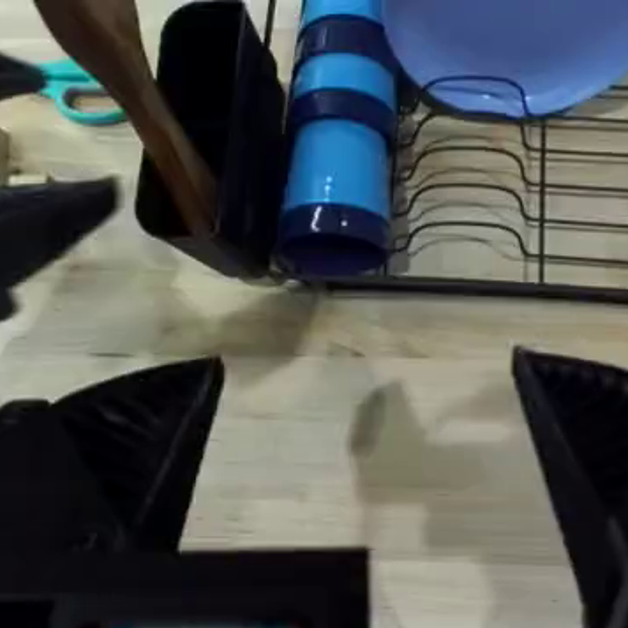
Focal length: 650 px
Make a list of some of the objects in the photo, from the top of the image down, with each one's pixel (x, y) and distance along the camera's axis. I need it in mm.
1. black utensil holder: [217, 76]; 435 mm
2. teal scissors: [66, 82]; 533 mm
3. blue cup: [336, 207]; 393 mm

